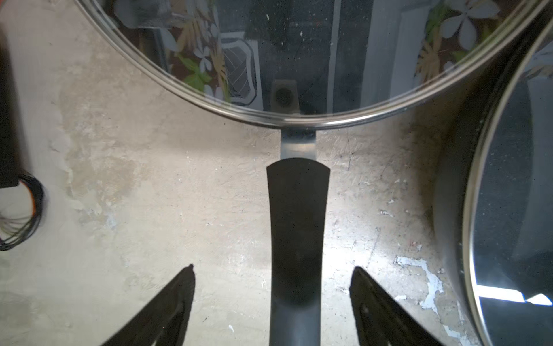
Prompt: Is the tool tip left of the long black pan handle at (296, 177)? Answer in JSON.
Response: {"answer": true}

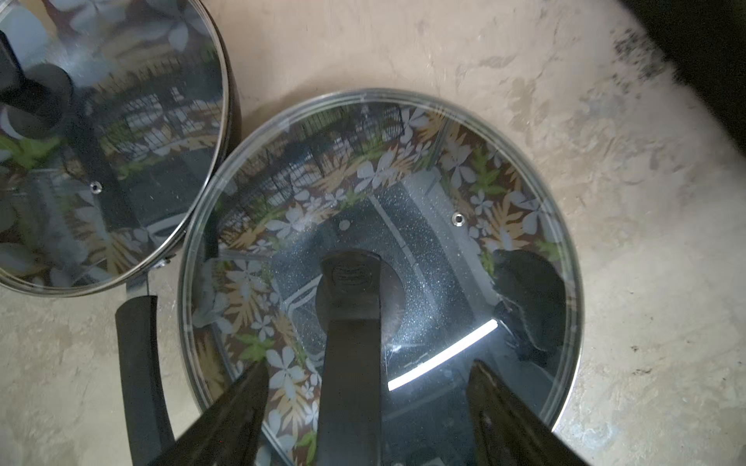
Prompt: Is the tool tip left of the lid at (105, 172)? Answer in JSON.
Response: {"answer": false}

